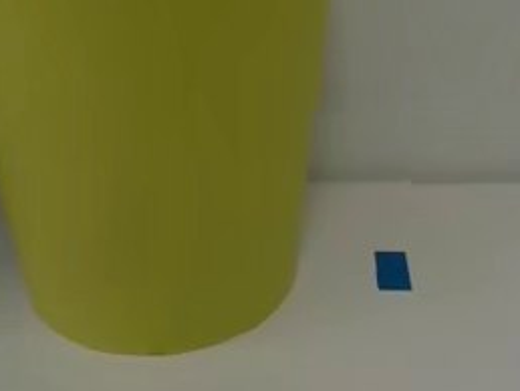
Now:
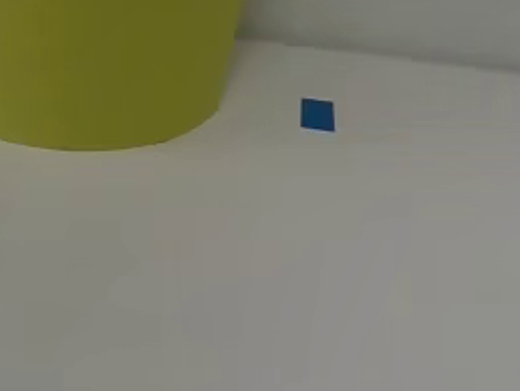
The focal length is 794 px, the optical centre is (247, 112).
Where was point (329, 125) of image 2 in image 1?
[404, 282]
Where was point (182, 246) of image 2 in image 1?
out of view
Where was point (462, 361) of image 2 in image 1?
out of view
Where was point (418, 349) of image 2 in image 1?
out of view
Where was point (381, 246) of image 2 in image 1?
out of view
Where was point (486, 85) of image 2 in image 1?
out of view
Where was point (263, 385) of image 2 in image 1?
out of view
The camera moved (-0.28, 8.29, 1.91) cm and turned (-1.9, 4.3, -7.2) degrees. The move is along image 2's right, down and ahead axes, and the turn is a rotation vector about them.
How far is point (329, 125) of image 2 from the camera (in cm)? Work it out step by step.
Match in image 1: (404, 282)
Lens distortion: small
Without the rotation = (404, 282) rotated by (1.9, -4.3, 7.2) degrees = (322, 267)
Shift in y = 267 − 125 = 142 px
Pixels from centre = 267 − 112 = 155 px
Depth = (focal length × move down − pixels from centre × move ahead) ÷ shift = (794 × 8.29 − 155 × 1.91) ÷ 142 = (6582.26 − 296.05) ÷ 142 = 6286.21 ÷ 142 = 44.3 cm
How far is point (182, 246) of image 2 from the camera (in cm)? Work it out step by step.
Match in image 1: out of view, so can't triangulate
Depth by eye ≈ 32.6 cm
